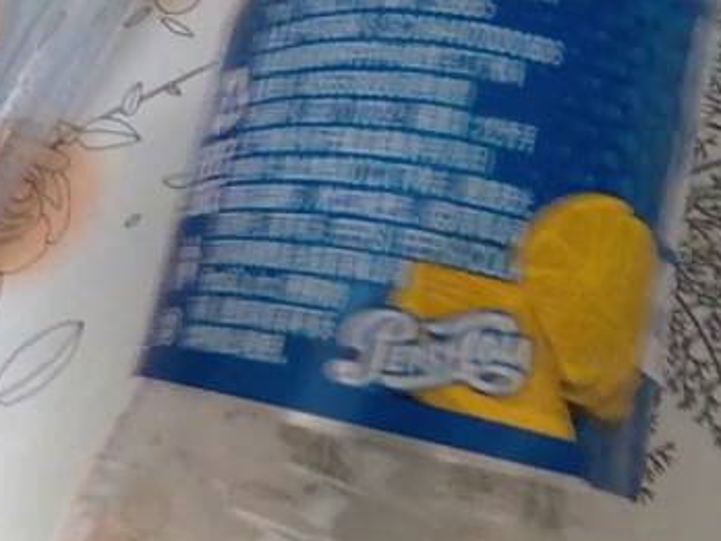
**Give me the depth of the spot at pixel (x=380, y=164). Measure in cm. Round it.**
7

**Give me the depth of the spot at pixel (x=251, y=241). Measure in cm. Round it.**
7

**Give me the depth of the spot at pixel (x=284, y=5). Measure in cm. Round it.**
7

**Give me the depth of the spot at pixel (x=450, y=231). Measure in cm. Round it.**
7

